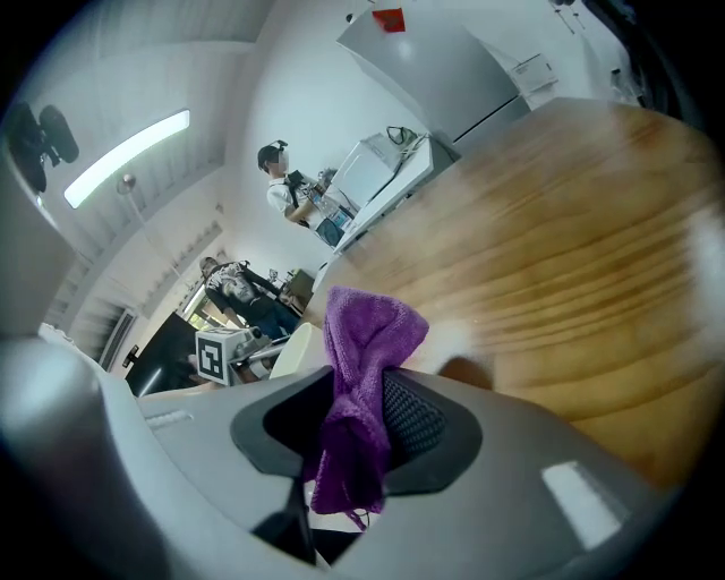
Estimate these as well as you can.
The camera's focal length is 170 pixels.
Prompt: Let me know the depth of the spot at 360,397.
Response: Around 0.094 m.

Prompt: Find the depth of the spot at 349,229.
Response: 0.772 m or so.

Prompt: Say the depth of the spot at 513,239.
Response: The depth is 0.135 m.

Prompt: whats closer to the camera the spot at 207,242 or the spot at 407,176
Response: the spot at 407,176

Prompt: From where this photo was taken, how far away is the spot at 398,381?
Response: 0.082 m from the camera.

